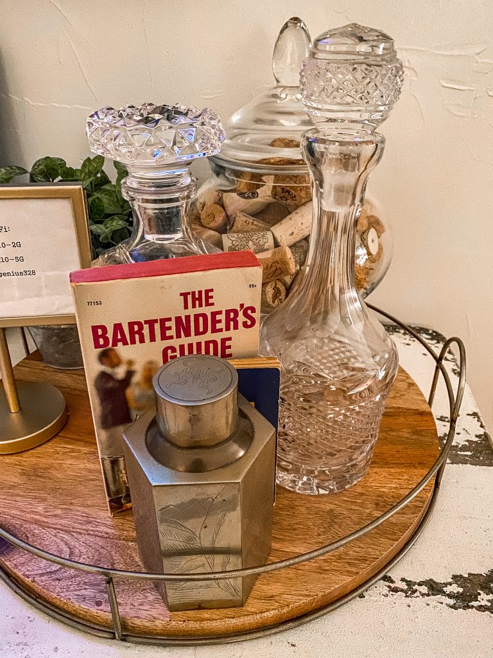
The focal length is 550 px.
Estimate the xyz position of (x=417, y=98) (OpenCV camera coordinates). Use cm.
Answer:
(19, -25, 61)

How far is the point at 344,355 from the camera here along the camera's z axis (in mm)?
452

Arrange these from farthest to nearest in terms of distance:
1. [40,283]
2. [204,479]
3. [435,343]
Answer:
[435,343] → [40,283] → [204,479]

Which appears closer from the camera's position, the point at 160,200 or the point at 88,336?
the point at 88,336

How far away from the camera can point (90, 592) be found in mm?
383

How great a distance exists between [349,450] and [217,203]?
28 cm

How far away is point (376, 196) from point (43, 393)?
440 mm

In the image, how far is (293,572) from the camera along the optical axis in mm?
397

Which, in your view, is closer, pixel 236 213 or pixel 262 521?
pixel 262 521

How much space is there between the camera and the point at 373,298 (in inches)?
29.6

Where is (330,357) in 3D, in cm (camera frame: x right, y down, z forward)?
(7, 2, 45)

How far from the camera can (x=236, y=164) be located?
53cm

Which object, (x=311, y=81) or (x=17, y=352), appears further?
(x=17, y=352)

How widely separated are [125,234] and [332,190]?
0.87 ft

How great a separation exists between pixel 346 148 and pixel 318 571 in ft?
0.98

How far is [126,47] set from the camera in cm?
60

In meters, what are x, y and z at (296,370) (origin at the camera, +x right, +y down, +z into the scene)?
(0.04, 0.03, 0.45)

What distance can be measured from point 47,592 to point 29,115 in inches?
20.5

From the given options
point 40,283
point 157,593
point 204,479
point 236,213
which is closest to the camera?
point 204,479

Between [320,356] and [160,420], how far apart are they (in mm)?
170

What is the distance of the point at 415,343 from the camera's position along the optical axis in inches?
28.2

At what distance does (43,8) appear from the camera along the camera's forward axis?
0.58 metres

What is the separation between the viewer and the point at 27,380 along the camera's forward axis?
23.5 inches
